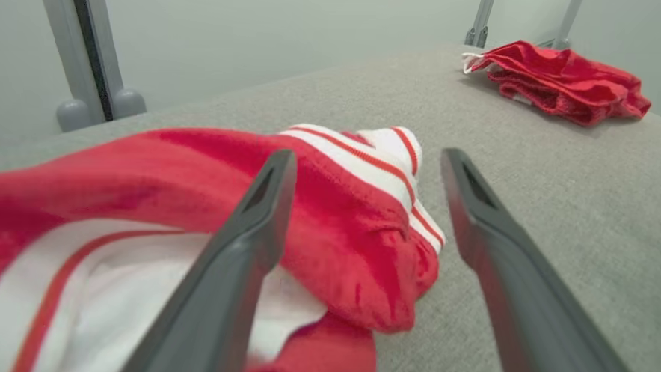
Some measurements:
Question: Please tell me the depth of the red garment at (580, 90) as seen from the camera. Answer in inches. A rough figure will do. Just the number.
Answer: 14

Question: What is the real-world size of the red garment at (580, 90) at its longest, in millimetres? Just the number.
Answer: 185

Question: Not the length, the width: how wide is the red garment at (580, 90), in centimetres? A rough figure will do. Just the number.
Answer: 6

